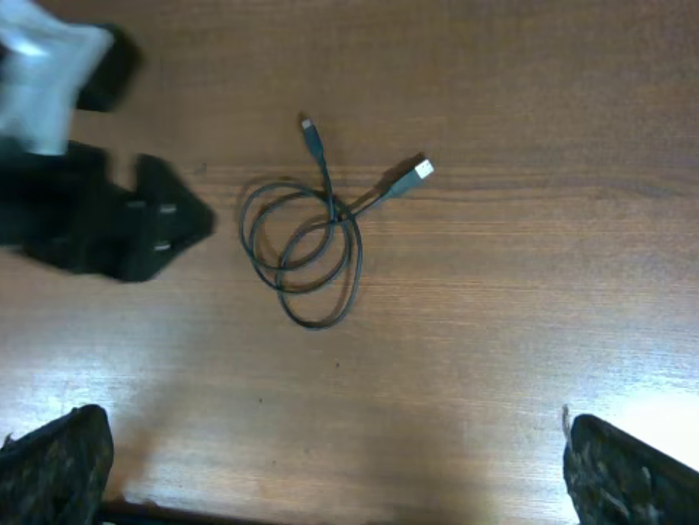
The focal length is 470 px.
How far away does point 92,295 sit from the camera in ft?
1.588

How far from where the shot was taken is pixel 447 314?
409 mm

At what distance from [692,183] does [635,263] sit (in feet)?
0.233

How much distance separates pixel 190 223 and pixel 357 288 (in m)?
0.179

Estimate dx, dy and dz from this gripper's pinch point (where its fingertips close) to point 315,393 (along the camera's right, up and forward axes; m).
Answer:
(-0.031, -0.088, 0.350)

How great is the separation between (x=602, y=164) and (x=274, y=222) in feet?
0.905

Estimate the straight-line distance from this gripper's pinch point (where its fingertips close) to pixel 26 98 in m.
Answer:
0.230

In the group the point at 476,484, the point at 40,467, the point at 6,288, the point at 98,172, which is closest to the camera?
the point at 40,467

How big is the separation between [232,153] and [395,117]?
5.99 inches

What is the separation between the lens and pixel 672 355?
37.5cm

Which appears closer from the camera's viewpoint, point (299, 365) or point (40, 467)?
point (40, 467)

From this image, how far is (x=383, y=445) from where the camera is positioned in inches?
17.17

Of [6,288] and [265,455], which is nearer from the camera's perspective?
[265,455]

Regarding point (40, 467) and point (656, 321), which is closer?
point (40, 467)

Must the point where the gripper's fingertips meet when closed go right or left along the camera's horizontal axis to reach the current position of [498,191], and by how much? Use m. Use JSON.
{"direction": "right", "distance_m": 0.123}

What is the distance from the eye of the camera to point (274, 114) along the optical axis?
420 millimetres

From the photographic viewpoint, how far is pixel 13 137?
0.715 feet

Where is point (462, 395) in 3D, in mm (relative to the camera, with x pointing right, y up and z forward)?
(98, -117, 415)

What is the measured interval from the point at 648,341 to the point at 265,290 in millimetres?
326

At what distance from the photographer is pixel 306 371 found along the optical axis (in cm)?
44.3

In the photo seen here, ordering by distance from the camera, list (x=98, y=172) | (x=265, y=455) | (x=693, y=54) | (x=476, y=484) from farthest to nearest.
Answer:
1. (x=265, y=455)
2. (x=476, y=484)
3. (x=693, y=54)
4. (x=98, y=172)

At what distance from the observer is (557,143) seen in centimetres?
37.4

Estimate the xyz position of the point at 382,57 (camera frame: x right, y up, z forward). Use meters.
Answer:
(0.027, 0.171, 0.395)

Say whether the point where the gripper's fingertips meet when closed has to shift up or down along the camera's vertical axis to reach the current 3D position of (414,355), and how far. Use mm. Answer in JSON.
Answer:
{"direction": "down", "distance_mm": 47}

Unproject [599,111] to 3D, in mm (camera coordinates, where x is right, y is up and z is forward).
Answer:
(192, 116, 365)

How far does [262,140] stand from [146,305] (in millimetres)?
204

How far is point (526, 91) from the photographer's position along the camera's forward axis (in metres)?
0.374
